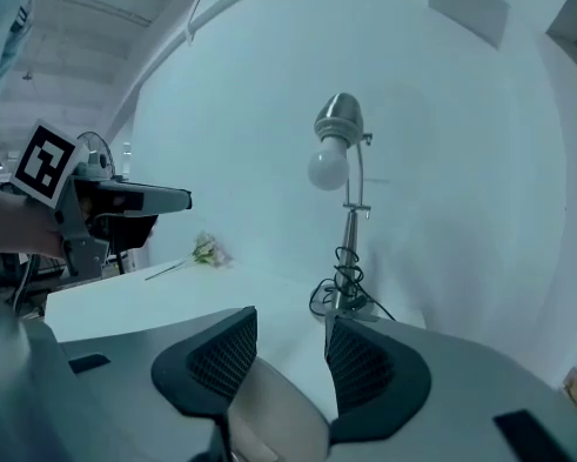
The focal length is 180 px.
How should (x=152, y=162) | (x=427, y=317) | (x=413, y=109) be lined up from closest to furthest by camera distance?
1. (x=413, y=109)
2. (x=427, y=317)
3. (x=152, y=162)

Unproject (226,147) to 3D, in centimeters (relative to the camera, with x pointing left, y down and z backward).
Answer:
(23.3, -30.9, -60.1)

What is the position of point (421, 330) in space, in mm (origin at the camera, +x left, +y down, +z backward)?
(-58, 44, -61)

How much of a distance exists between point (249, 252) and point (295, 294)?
232 mm

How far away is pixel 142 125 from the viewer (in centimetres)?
107.3

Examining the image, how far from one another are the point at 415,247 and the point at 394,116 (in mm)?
309

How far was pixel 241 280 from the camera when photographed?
51.0 centimetres

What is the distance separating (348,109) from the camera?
0.547 feet

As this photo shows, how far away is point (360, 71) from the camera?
344 mm

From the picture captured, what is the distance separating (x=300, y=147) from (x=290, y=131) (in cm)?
6.2

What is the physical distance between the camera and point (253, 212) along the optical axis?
57.2 centimetres

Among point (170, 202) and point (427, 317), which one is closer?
point (170, 202)

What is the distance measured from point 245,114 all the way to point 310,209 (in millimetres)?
414

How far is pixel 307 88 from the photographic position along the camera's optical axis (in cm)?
42.2

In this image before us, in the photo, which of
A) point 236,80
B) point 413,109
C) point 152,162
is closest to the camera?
point 413,109

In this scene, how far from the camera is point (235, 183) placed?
1.955ft

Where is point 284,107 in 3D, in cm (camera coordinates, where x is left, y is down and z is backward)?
(1.2, -37.0, -46.5)

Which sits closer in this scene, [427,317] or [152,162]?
[427,317]

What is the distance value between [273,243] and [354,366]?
48.6cm

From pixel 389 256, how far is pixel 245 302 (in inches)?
14.26

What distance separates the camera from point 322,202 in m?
0.453

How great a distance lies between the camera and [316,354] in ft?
0.879

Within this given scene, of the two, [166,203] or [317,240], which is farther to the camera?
[317,240]
